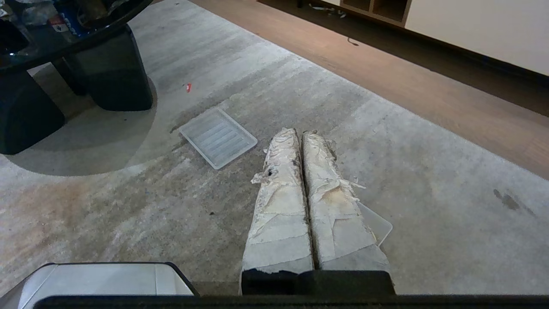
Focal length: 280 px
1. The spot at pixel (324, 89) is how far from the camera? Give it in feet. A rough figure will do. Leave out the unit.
4
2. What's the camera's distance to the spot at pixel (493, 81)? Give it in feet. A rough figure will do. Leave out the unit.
4
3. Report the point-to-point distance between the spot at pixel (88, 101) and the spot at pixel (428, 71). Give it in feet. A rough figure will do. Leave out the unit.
5
